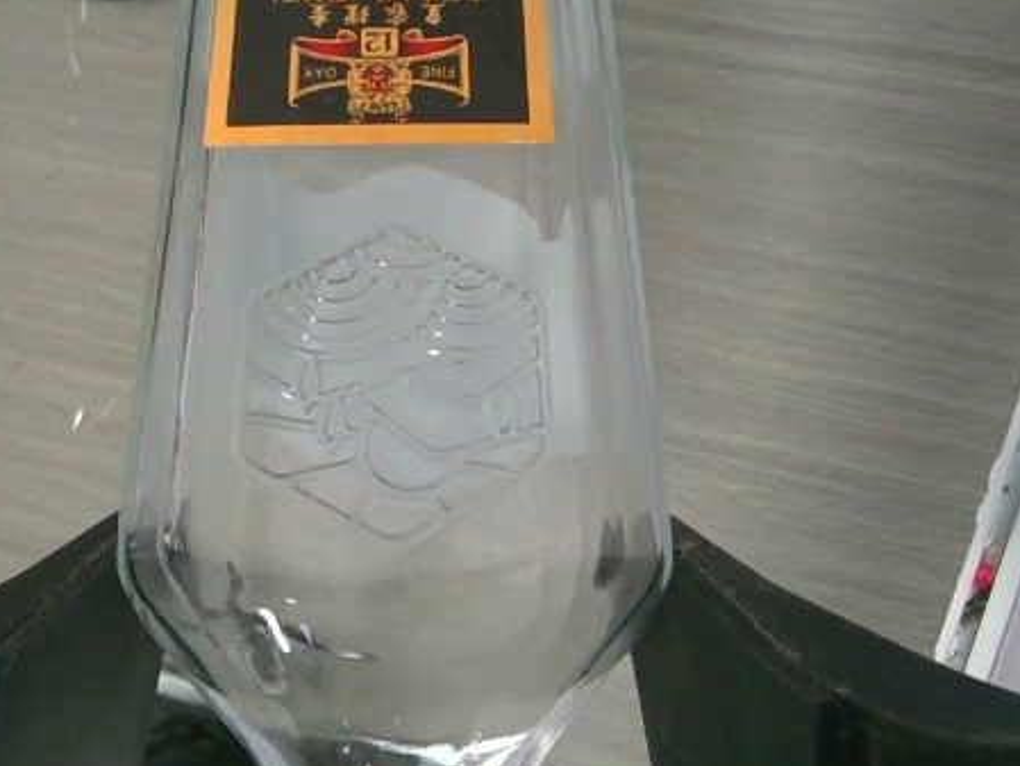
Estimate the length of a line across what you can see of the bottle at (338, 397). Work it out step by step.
True size ≈ 6.4 cm
Edge pixels: (135, 397), (653, 397)
Size in pixels = 653 − 135 = 518 px
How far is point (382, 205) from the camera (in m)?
0.120
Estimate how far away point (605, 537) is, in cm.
11.4
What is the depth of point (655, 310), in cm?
36.6
